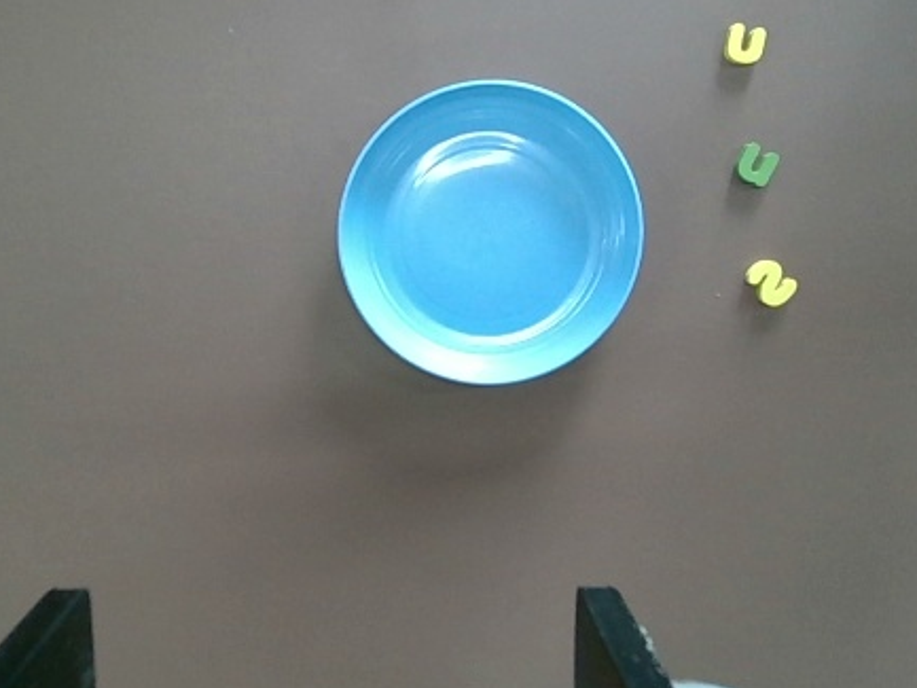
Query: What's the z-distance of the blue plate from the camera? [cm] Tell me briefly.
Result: Close to 54.9 centimeters.
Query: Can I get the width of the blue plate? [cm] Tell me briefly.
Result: Probably around 19.8 centimeters.
